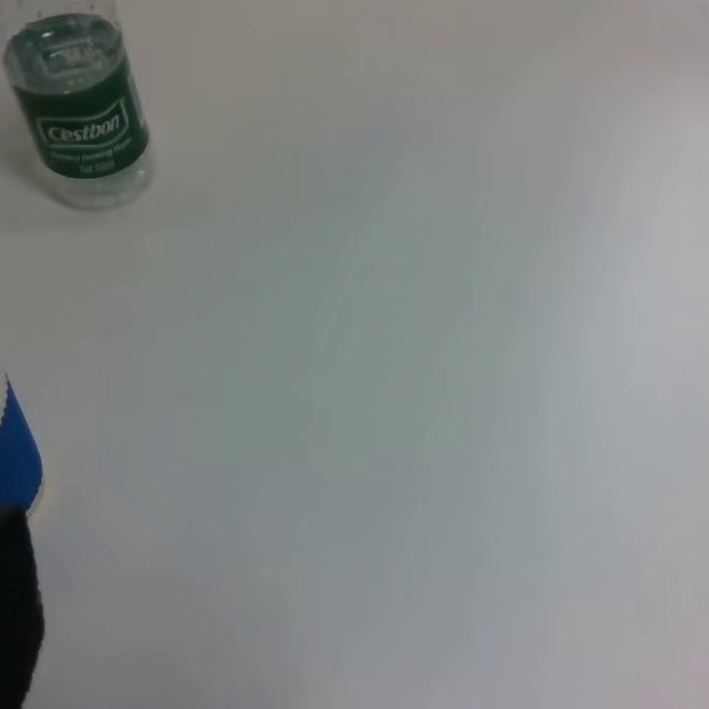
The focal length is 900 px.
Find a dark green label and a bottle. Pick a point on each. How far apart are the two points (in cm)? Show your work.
Dark green label: pixel (89, 132), depth ~ 42.3 cm
Bottle: pixel (62, 52), depth ~ 40.0 cm
Difference across the image ~ 3.0 cm
Depth difference = 42.3 - 40.0 = 2.3 cm
Distance = sqrt(difference across the image**2 + depth difference**2) = sqrt(3.0**2 + 2.3**2) = 3.8 cm
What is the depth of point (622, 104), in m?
0.534
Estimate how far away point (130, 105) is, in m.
0.433
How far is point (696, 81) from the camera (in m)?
0.552
